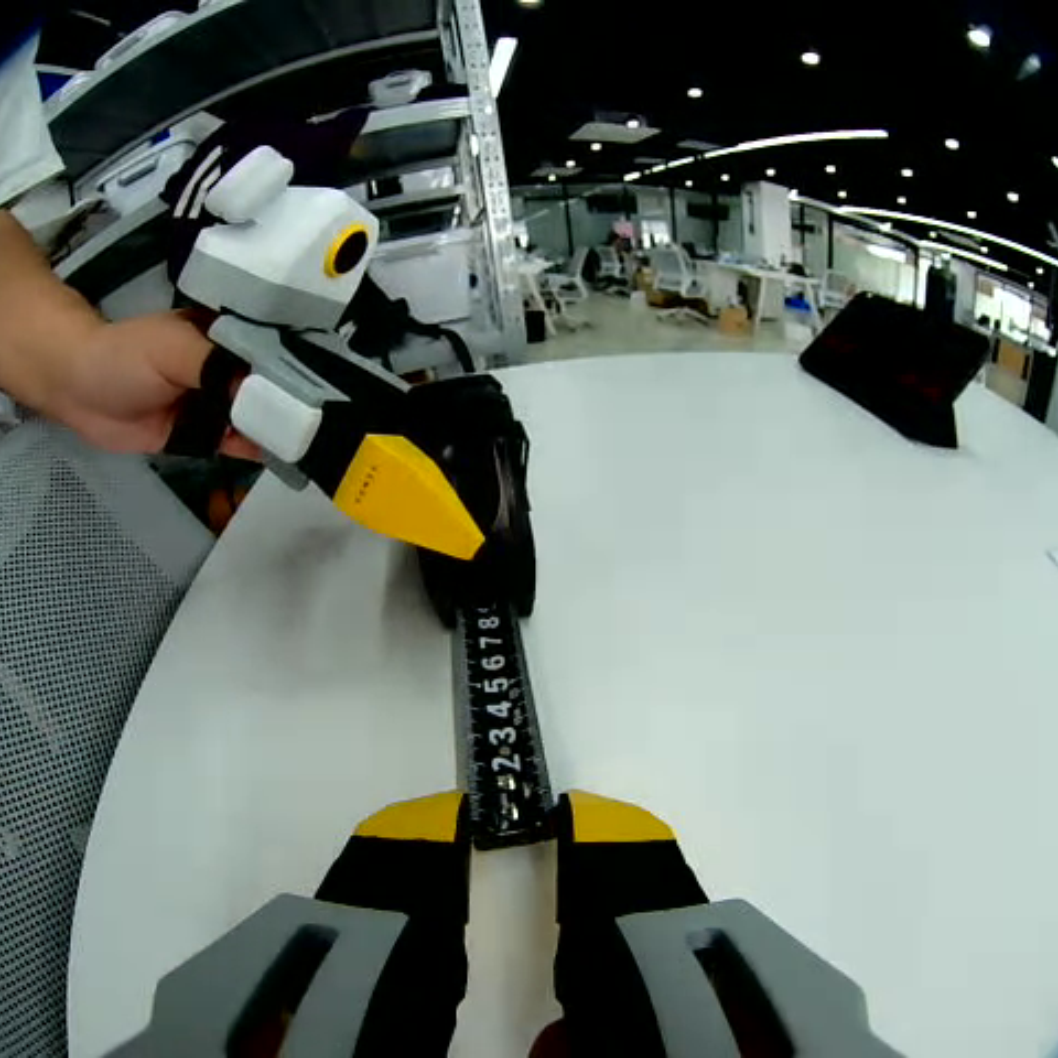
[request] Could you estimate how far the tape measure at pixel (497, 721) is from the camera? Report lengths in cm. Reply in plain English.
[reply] The depth of the tape measure at pixel (497, 721) is 13.5 cm.
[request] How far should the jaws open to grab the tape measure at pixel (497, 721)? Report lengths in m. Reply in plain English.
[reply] Edge to edge, the tape measure at pixel (497, 721) spans 0.023 m.
